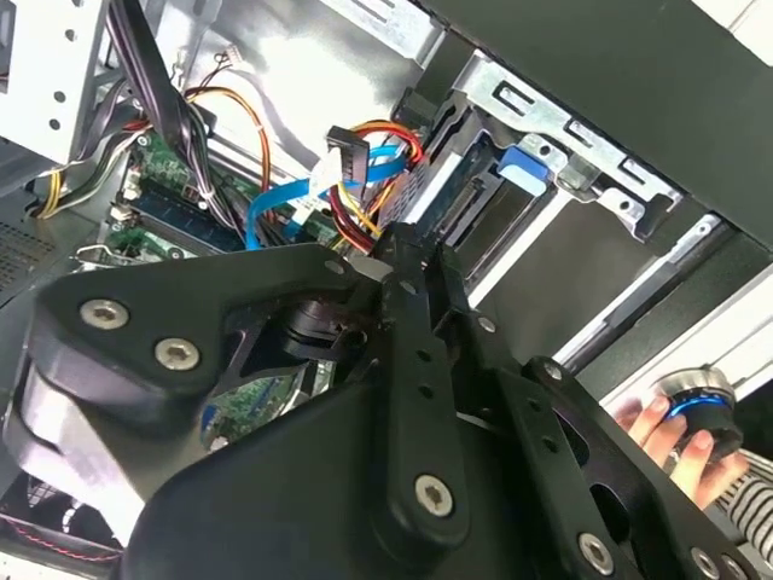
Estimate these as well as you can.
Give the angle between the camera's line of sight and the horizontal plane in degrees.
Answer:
58
